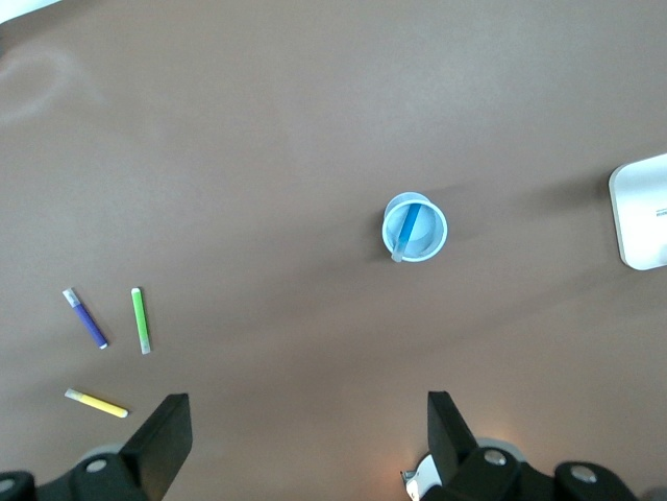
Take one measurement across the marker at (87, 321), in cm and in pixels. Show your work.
Actual size ≈ 13.2 cm
Edge pixels: (66, 290), (105, 347)
Apparent size = √((105 - 66)² + (347 - 290)²) = 69 px
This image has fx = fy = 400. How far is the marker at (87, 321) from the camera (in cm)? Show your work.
Distance = focal length · actual size / apparent size = 400 · 13.2 / 69 = 76.5 cm
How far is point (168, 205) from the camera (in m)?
0.70
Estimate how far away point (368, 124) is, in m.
0.63
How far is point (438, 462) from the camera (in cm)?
13.6
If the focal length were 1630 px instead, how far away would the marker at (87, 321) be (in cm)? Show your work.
Distance = focal length · actual size / apparent size = 1630 · 13.2 / 69 = 311.8 cm
